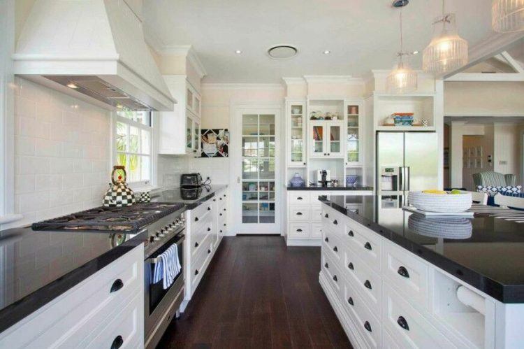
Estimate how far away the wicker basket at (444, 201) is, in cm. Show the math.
Edge pixels: (408, 201), (472, 201)
Actual span ≈ 34.1 cm
Span in pixels = 472 − 408 = 64 px
Focal length ≈ 260 px
Depth = focal length × actual span / span in pixels = 260 × 34.1 / 64 = 138.5 cm
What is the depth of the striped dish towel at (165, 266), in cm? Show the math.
Edge pixels: (177, 245), (153, 283)
Actual span ≈ 28.2 cm
Span in pixels = √((177 − 153)² + (283 − 245)²) = 45 px
Depth = focal length × actual span / span in pixels = 260 × 28.2 / 45 = 162.9 cm
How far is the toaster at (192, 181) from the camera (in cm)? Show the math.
Edge pixels: (179, 180), (202, 179)
Actual span ≈ 32.4 cm
Span in pixels = √((202 − 179)² + (180 − 179)²) = 23 px
Depth = focal length × actual span / span in pixels = 260 × 32.4 / 23 = 366.3 cm
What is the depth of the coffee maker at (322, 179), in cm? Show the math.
Edge pixels: (313, 178), (330, 178)
Actual span ≈ 28.5 cm
Span in pixels = 330 − 313 = 17 px
Depth = focal length × actual span / span in pixels = 260 × 28.5 / 17 = 435.9 cm
